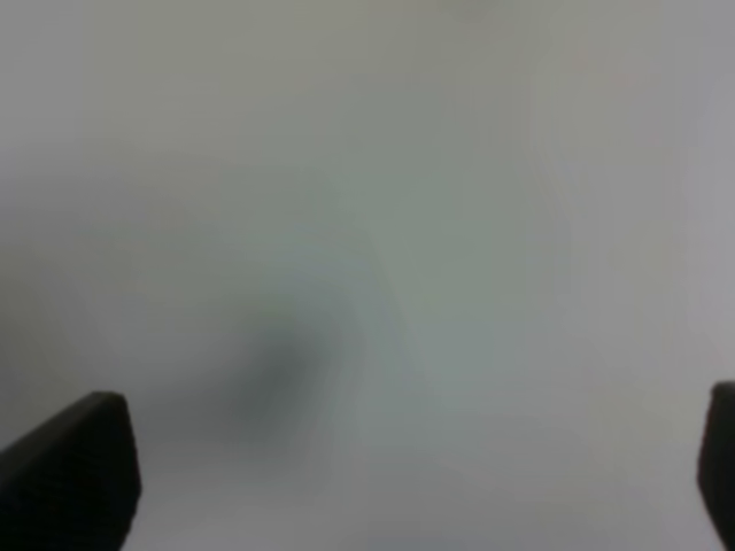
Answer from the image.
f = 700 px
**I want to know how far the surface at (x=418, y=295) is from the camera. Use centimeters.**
21.5 centimeters

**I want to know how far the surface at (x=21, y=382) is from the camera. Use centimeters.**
22.8 centimeters

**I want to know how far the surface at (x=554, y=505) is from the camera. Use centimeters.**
20.3 centimeters

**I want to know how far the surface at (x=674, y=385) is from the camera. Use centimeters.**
20.3 centimeters

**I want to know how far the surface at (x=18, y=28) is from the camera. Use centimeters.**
24.1 centimeters

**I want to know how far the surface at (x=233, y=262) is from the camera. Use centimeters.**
22.4 centimeters

